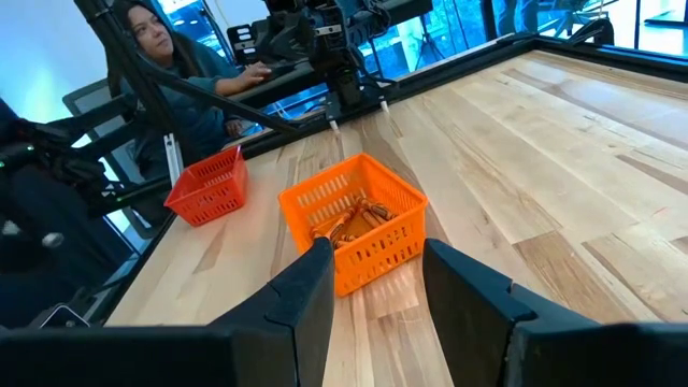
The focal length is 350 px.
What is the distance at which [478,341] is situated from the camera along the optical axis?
7.0 cm

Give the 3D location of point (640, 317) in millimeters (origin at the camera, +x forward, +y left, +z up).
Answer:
(207, -173, -75)

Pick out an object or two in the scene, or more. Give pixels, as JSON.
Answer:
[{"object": "person", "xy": [161, 54]}]

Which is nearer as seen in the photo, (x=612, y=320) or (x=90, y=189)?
(x=612, y=320)

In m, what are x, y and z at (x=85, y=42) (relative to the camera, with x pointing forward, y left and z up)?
(2.421, 1.866, 1.061)

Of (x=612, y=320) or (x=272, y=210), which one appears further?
(x=272, y=210)

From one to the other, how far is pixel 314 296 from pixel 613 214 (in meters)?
0.301

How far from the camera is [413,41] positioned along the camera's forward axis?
3.170 m

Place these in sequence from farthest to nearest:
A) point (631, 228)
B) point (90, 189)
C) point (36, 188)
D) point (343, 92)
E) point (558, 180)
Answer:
point (36, 188)
point (90, 189)
point (343, 92)
point (558, 180)
point (631, 228)

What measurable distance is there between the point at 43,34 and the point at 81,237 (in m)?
1.286

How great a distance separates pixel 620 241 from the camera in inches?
9.98

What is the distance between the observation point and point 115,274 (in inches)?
94.07

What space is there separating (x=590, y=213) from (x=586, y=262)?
0.056 m

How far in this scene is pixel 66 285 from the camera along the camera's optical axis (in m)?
2.088

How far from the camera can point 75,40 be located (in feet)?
7.710

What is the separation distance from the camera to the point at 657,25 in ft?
8.908

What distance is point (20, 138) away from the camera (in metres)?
0.670

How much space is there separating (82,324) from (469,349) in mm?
456
